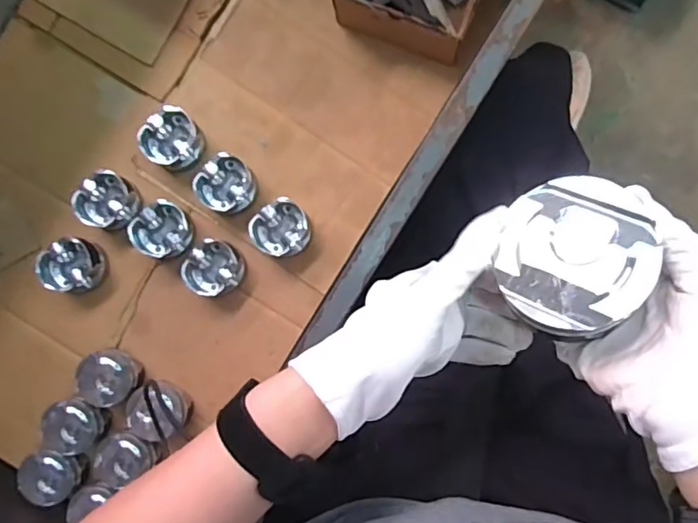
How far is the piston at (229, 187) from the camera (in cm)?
83.6
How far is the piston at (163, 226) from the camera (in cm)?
84.1
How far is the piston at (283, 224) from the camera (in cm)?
83.3
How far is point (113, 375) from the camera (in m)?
0.818
